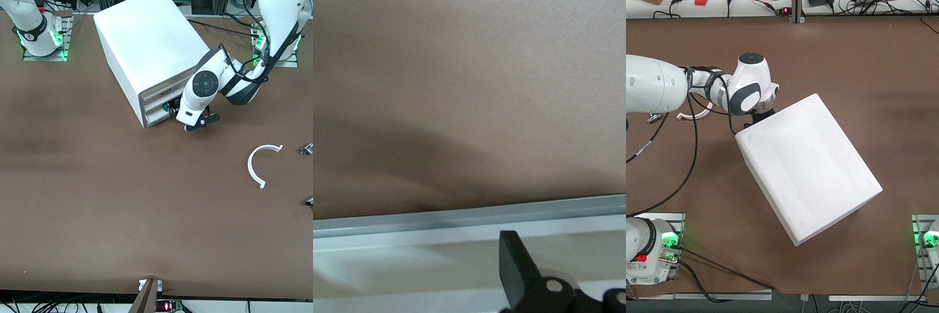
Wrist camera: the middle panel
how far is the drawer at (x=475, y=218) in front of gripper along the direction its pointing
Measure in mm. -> 42 millimeters
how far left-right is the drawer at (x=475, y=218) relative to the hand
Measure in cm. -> Right by 4 centimeters
